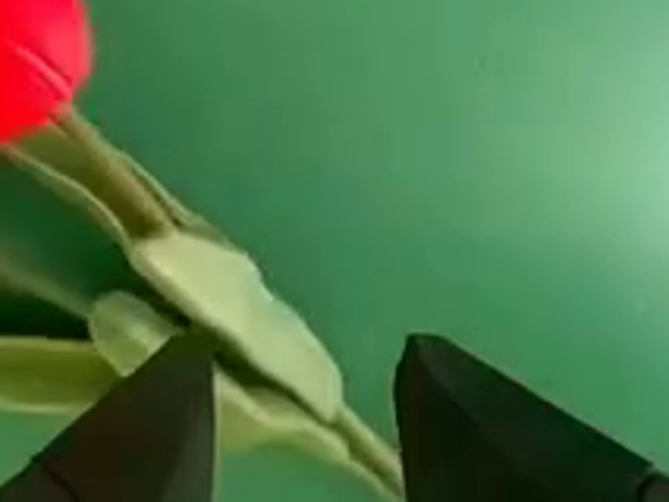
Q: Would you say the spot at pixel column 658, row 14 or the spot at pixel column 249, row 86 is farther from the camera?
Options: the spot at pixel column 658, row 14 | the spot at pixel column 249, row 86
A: the spot at pixel column 658, row 14
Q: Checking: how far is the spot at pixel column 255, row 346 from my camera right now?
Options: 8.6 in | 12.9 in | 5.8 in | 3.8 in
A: 8.6 in
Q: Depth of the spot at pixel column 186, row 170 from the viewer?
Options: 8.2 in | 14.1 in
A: 8.2 in
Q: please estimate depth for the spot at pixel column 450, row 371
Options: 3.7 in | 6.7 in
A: 3.7 in
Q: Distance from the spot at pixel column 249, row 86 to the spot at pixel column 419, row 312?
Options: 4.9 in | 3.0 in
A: 3.0 in
